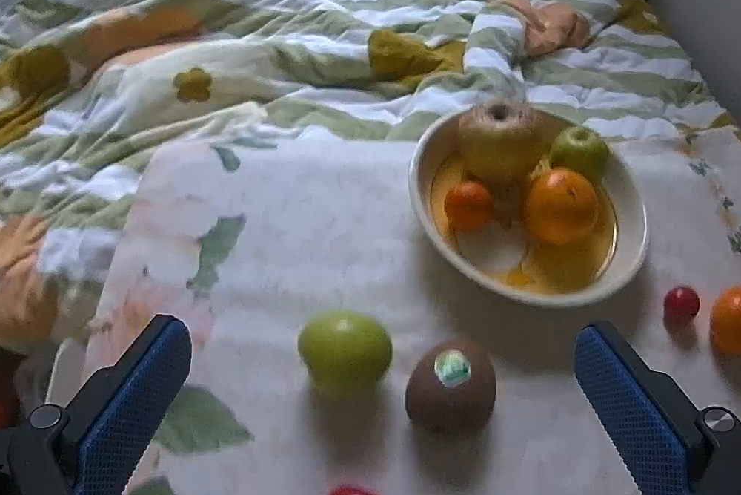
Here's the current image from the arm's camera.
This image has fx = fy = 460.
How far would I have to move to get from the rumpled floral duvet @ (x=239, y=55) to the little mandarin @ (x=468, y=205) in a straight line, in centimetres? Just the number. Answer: 55
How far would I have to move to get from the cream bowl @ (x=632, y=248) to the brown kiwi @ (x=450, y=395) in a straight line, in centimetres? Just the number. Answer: 19
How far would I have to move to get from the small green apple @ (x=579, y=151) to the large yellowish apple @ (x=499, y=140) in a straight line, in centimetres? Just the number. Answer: 7
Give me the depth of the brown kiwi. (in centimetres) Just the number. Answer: 23
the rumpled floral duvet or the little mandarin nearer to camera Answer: little mandarin
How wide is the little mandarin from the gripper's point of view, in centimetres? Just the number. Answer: 4
